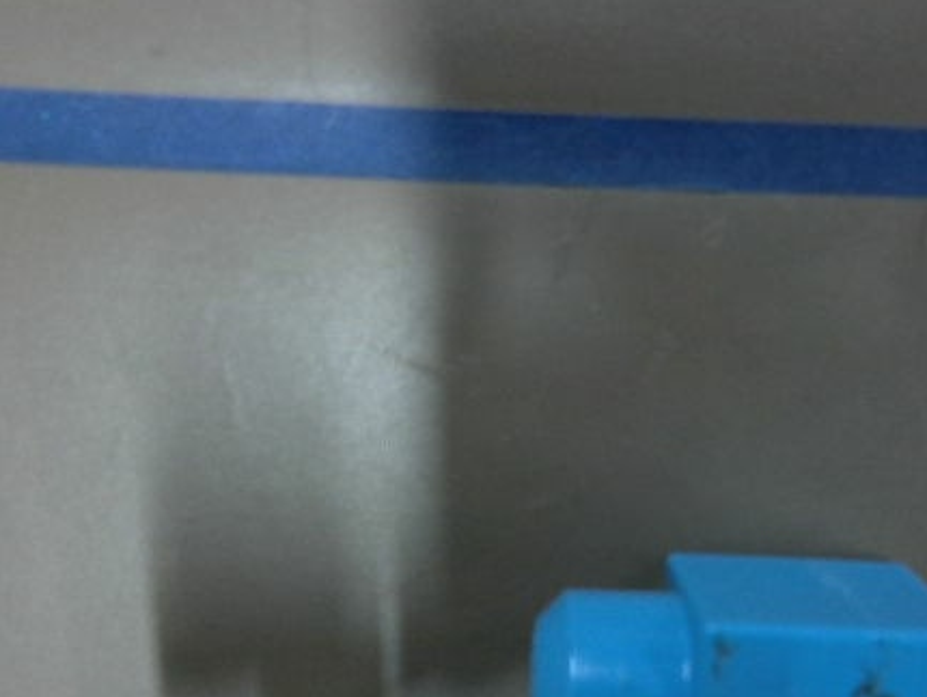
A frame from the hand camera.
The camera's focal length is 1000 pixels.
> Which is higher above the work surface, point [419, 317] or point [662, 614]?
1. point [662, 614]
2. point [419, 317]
1.
